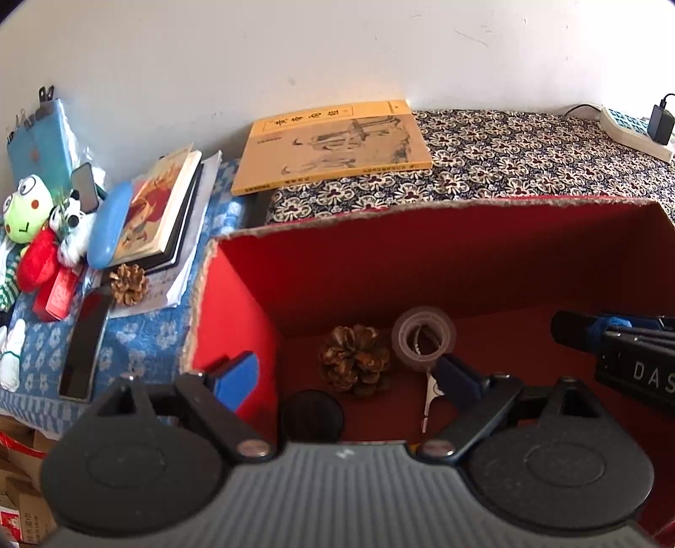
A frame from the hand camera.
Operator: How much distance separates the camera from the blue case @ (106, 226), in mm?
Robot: 326 millimetres or so.
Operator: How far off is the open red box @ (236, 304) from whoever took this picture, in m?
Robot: 0.167 metres from the camera.
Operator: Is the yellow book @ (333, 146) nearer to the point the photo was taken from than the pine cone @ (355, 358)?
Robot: no
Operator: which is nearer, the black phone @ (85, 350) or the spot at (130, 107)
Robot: I'd say the black phone @ (85, 350).
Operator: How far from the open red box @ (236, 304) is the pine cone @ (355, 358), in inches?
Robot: Looks like 3.1 inches.
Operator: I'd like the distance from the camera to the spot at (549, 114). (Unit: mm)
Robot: The camera is 420 millimetres from the spot at (549, 114).
